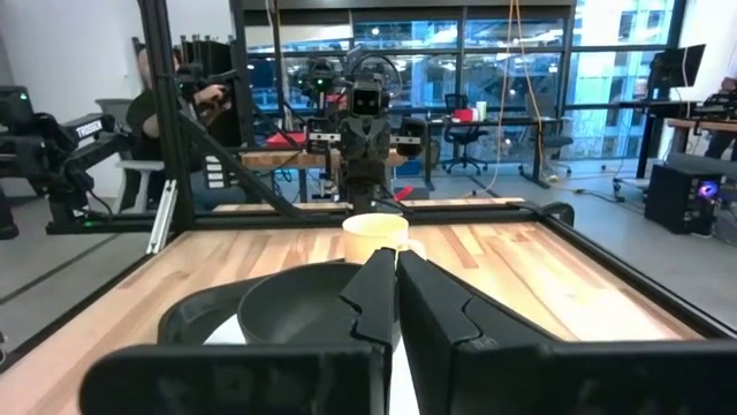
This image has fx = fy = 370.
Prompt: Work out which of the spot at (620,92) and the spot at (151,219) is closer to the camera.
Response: spot at (151,219)

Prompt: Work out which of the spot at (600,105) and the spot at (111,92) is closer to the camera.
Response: spot at (111,92)

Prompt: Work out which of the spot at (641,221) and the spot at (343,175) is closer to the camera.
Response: spot at (343,175)

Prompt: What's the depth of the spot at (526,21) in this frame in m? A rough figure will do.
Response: 4.1

